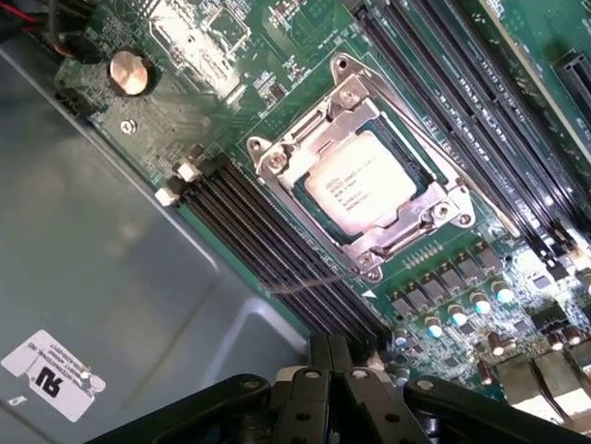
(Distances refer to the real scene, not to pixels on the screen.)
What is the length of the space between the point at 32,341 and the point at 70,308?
0.019 m

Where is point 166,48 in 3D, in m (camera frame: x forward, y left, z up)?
(0.183, 0.062, 0.083)

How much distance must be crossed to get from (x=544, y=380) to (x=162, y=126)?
248mm

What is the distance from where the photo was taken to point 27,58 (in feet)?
0.654

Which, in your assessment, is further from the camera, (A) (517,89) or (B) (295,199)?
(B) (295,199)

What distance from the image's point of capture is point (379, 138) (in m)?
0.177

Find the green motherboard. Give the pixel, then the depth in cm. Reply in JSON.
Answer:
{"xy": [183, 50], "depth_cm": 18.2}

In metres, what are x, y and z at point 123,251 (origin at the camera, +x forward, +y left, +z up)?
(0.179, 0.081, -0.014)

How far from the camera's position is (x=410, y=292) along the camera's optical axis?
204 millimetres

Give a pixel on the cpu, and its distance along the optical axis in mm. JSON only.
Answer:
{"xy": [362, 186], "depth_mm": 184}

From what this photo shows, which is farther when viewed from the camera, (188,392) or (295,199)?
(295,199)

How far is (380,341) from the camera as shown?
0.713 feet

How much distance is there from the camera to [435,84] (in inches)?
6.45

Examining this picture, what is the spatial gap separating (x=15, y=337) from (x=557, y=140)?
21.5 cm

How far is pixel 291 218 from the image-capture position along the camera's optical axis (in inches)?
8.17

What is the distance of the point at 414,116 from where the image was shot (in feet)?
0.564

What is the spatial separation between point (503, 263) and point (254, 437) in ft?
0.517

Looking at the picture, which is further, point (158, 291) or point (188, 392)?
point (158, 291)

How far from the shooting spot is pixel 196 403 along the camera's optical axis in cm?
8.9
